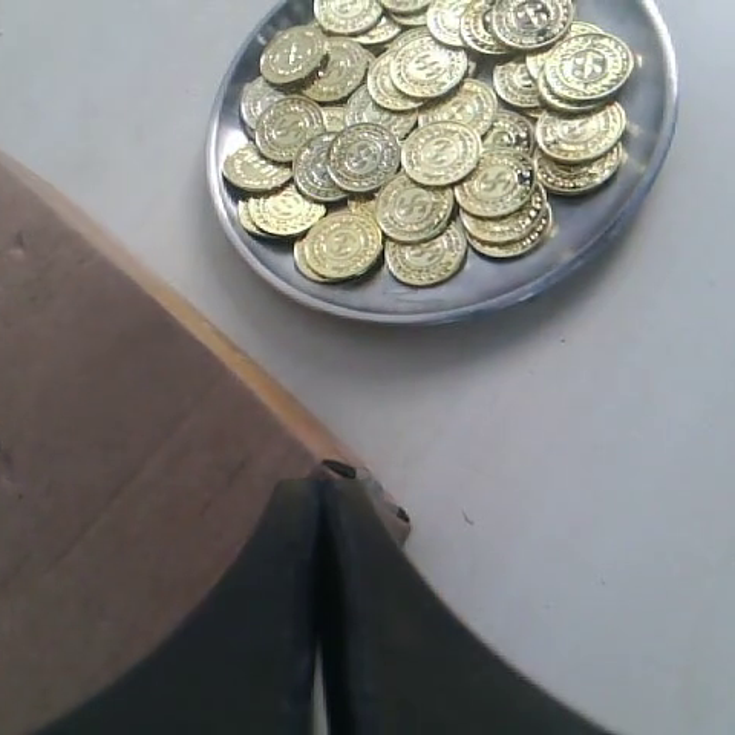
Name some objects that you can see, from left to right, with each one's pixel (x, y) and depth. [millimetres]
- gold coin: [247, 169]; 352 mm
- gold coin: [284, 213]; 340 mm
- gold coin: [288, 123]; 356 mm
- gold coin: [294, 54]; 367 mm
- gold coin: [313, 178]; 342 mm
- gold coin: [343, 245]; 326 mm
- gold coin: [346, 66]; 361 mm
- gold coin: [363, 156]; 339 mm
- gold coin: [408, 212]; 324 mm
- gold coin: [423, 68]; 348 mm
- gold coin: [434, 262]; 314 mm
- gold coin: [443, 153]; 333 mm
- gold coin: [473, 104]; 338 mm
- gold coin: [504, 179]; 319 mm
- gold coin: [509, 129]; 330 mm
- gold coin: [582, 68]; 321 mm
- round metal tray: [585, 225]; 300 mm
- gold coin: [585, 178]; 307 mm
- gold coin: [587, 138]; 312 mm

